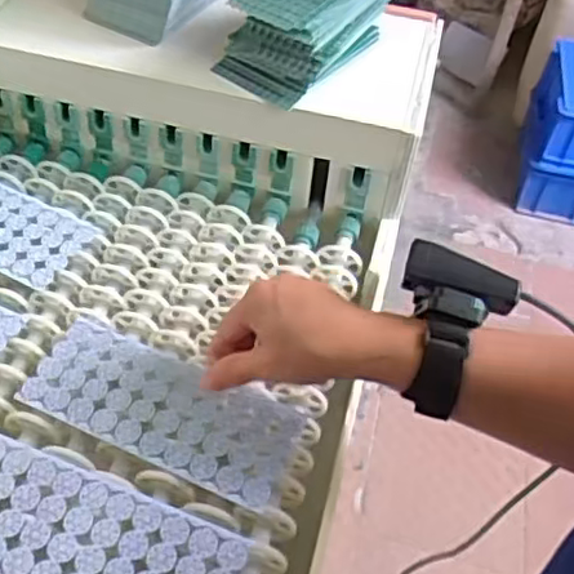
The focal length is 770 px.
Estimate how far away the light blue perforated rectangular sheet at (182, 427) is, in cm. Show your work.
Opposite edges: (42, 358), (290, 474)
Real span ≈ 19.7 cm
Span in pixels = √((290 - 42)² + (474 - 358)²) = 274 px
Depth = focal length · real span / span in pixels = 770 · 19.7 / 274 = 55.4 cm
